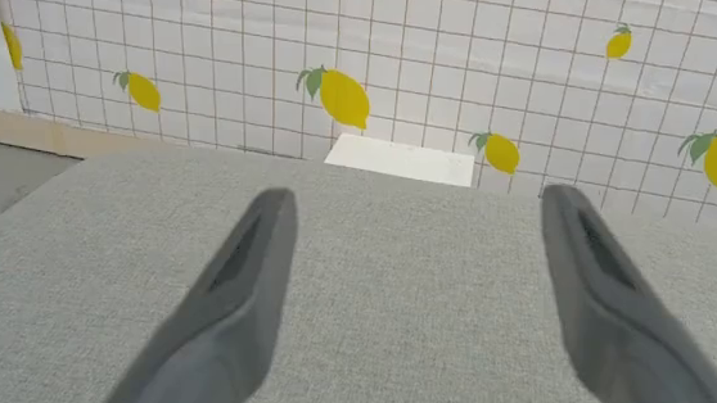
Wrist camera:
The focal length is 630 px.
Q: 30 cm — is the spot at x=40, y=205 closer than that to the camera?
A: no
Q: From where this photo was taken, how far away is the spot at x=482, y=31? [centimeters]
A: approx. 88.3 cm
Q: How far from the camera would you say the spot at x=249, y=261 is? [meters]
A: approx. 0.094 m
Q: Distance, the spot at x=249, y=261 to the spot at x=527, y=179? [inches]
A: approx. 36.8 in
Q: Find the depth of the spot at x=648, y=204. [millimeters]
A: approx. 956 mm
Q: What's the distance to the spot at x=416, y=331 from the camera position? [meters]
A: approx. 0.329 m
